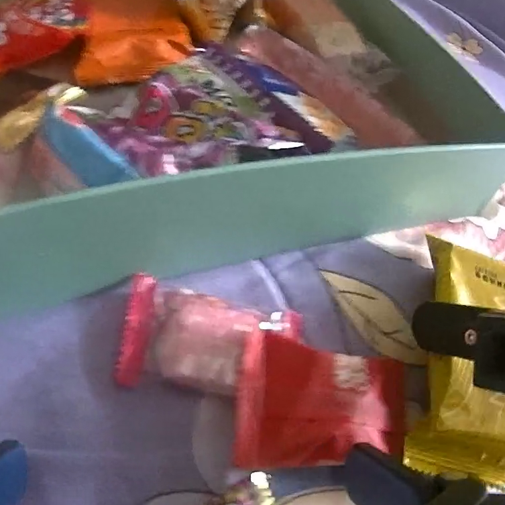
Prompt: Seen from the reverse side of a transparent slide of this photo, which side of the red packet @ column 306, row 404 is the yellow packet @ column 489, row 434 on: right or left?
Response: left

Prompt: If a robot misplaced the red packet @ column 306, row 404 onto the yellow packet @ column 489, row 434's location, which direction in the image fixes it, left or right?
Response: left

